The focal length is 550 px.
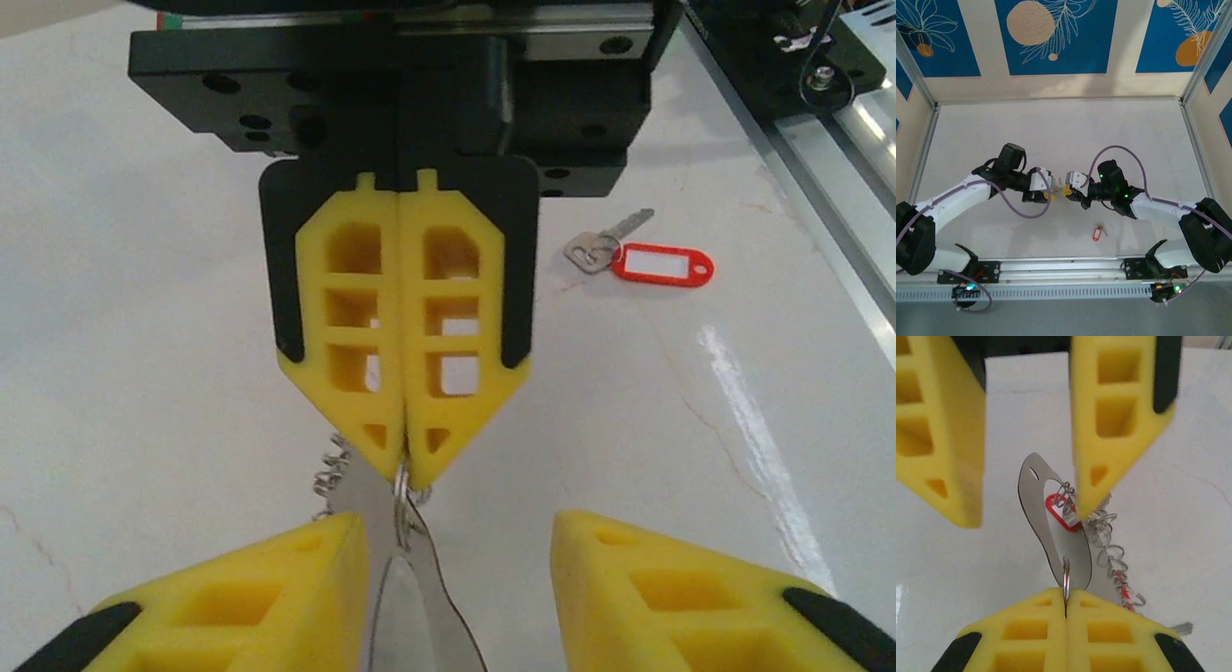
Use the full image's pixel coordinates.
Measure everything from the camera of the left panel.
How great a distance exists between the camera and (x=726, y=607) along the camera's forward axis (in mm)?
64

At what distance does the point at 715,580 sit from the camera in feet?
0.22

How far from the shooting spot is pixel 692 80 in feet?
1.10

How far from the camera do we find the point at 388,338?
10.7cm

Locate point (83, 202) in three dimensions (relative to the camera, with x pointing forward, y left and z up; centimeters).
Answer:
(38.5, 25.8, 9.4)

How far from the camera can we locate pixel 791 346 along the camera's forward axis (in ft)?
0.80

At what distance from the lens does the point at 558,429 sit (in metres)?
0.24

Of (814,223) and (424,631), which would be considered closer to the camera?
(424,631)

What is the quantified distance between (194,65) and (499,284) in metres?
0.07

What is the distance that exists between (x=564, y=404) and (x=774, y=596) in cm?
18.7

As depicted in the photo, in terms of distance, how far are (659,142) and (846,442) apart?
18.6 cm

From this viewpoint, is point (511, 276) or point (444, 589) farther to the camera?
point (444, 589)

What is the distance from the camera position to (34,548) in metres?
0.26

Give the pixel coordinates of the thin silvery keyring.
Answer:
[401, 510]

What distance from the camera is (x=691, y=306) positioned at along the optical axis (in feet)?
0.86

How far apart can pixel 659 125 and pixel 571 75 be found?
238 mm

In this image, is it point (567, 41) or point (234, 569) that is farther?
point (567, 41)

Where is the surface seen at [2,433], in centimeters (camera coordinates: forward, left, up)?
(29.8, 24.5, -5.4)
